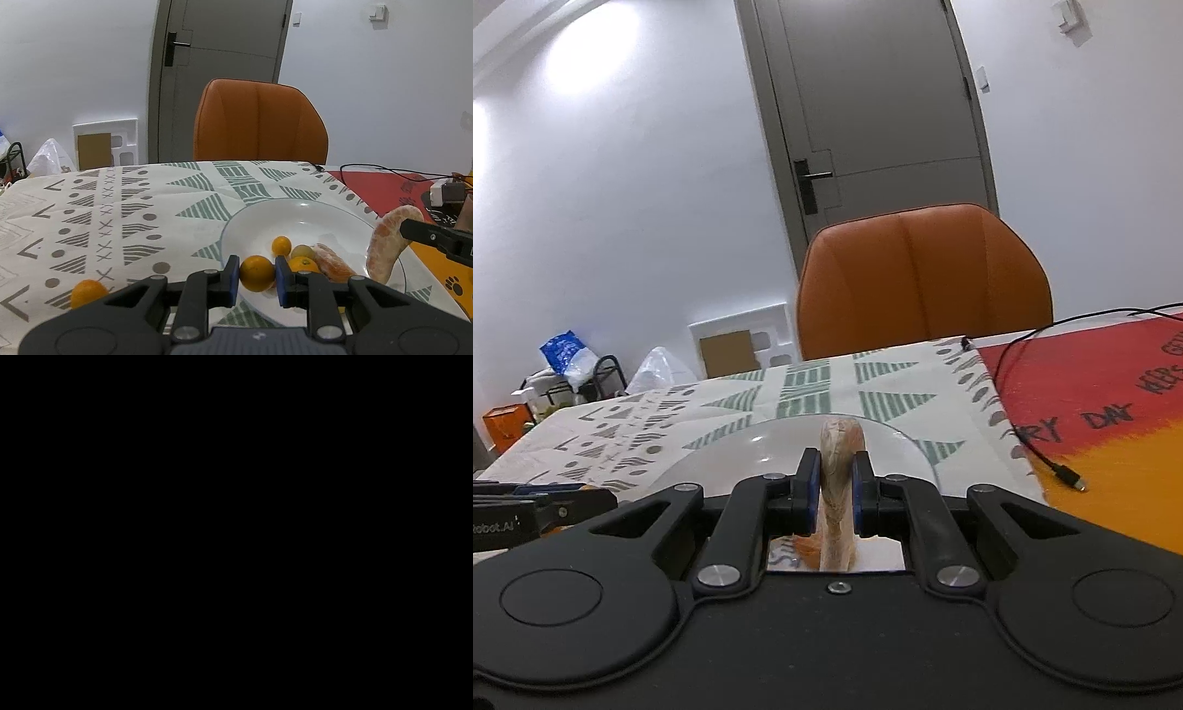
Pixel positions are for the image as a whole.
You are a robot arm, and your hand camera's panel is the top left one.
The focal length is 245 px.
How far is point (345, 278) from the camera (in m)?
0.24
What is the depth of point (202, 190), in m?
0.37
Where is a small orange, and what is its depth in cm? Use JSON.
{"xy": [257, 273], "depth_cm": 13.2}
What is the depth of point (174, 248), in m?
0.26
